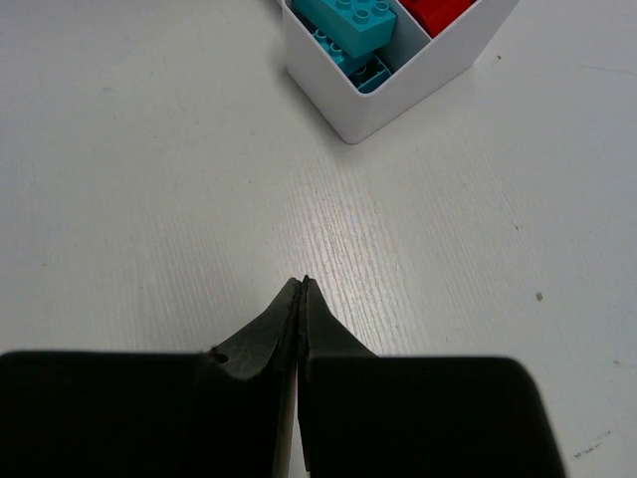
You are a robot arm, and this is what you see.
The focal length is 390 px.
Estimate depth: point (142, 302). 27.8 cm
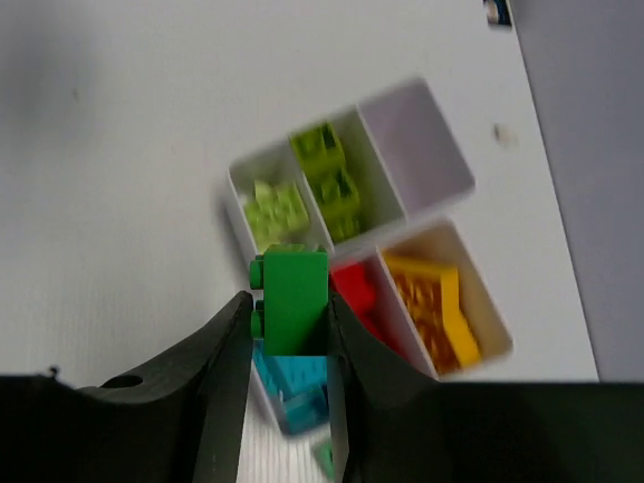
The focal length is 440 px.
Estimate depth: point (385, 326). 29.8 cm
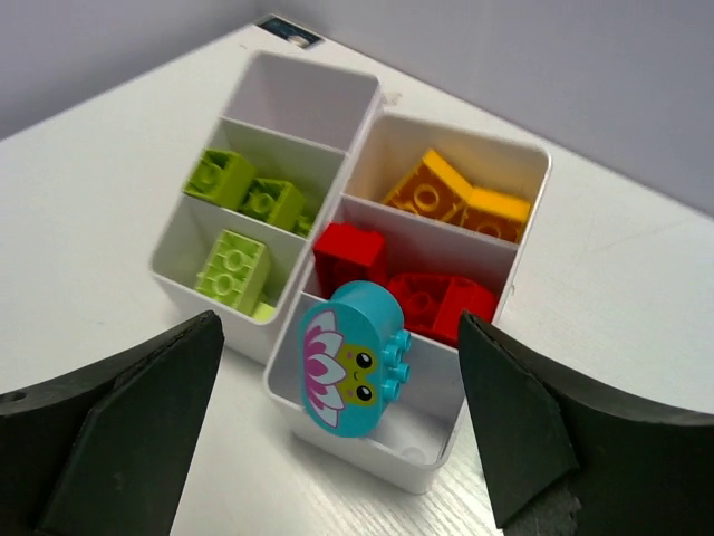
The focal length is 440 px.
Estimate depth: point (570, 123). 39.5 cm
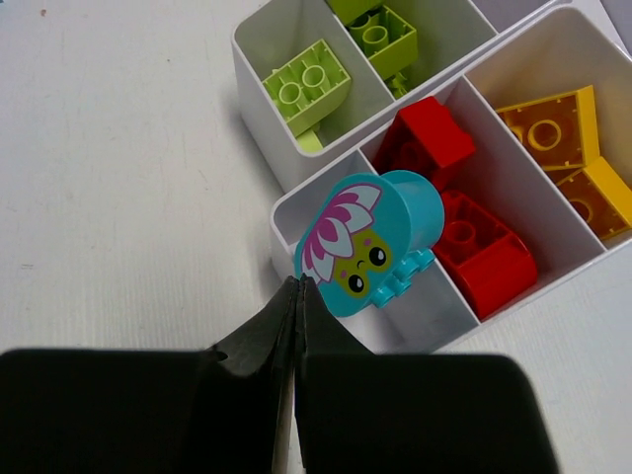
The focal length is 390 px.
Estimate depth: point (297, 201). 18.8 cm
